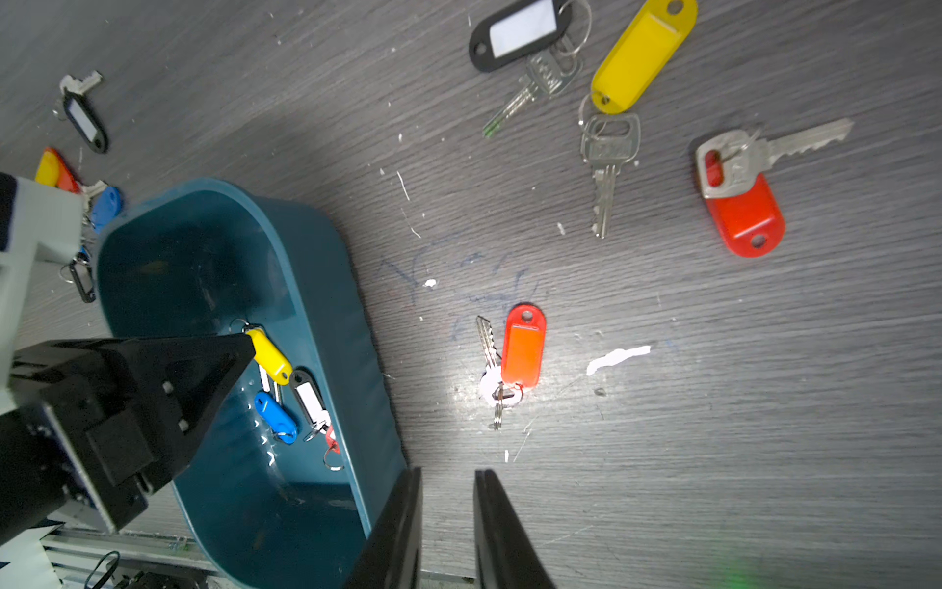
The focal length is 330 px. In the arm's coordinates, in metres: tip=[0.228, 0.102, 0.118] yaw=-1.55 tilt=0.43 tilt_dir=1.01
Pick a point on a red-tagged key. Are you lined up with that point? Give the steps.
Red-tagged key: pixel (522, 347)
Going straight down, the gripper lands at: (525, 348)
Error right in the image: about -0.002 m
Error up in the image: about 0.000 m
Image right, in the arm's axes = (cos(yaw), sin(yaw)) = (cos(-1.55), sin(-1.55)) = (0.021, -1.000)
Image up, in the arm's axes = (-sin(yaw), cos(yaw)) = (1.000, 0.021)
Move = error right * image right + error up * image up = -0.002 * (0.021, -1.000) + 0.000 * (1.000, 0.021) = (0.000, 0.002) m
Goal = tip + move = (0.228, 0.102) + (0.000, 0.002) = (0.228, 0.104) m
Length of the move = sqrt(0.000^2 + 0.002^2) = 0.002 m
Lined up (within 0.02 m)? 0.002 < 0.02, so yes
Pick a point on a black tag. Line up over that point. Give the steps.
Black tag: pixel (308, 398)
Going straight down, the gripper lands at: (525, 348)
Error right in the image: about -0.160 m
Error up in the image: about -0.059 m
Image right, in the arm's axes = (cos(yaw), sin(yaw)) = (cos(-1.55), sin(-1.55)) = (0.021, -1.000)
Image up, in the arm's axes = (-sin(yaw), cos(yaw)) = (1.000, 0.021)
Move = error right * image right + error up * image up = -0.160 * (0.021, -1.000) + (-0.059) * (1.000, 0.021) = (-0.062, 0.159) m
Goal = tip + move = (0.228, 0.102) + (-0.062, 0.159) = (0.166, 0.261) m
Length of the move = sqrt((-0.062)^2 + 0.159^2) = 0.171 m
Lined up to begin with (within 0.02 m)? 0.171 >= 0.02, so no
